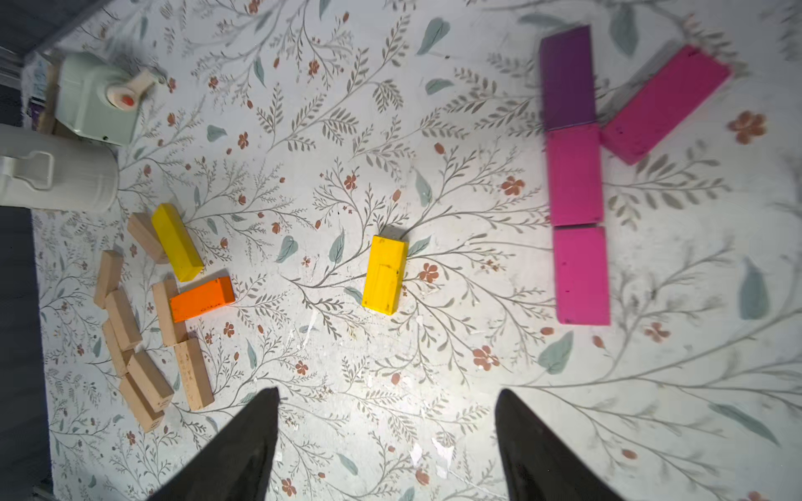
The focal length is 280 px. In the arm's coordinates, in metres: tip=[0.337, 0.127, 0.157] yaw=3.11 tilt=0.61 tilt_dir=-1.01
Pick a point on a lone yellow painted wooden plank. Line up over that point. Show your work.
Lone yellow painted wooden plank: pixel (385, 275)
Where the gripper would land: (455, 317)
Offset right in the picture ≈ -0.055 m
Offset up in the picture ≈ 0.032 m
Picture right, in the arm's axes = (cos(yaw), sin(yaw)) = (cos(3.11), sin(3.11)) = (-1.000, 0.032)
Picture up, in the arm's axes = (-sin(yaw), cos(yaw)) = (-0.032, -1.000)
Move = offset right × picture right + offset up × picture up = -0.055 × (-1.000, 0.032) + 0.032 × (-0.032, -1.000) = (0.054, -0.034) m
New position = tip + move = (0.337, 0.127) + (0.054, -0.034) = (0.391, 0.093) m
Length of the move = √(0.054² + (-0.034)²) = 0.064 m
Lined up already (within 0.02 m)? 0.064 ≥ 0.02, so no
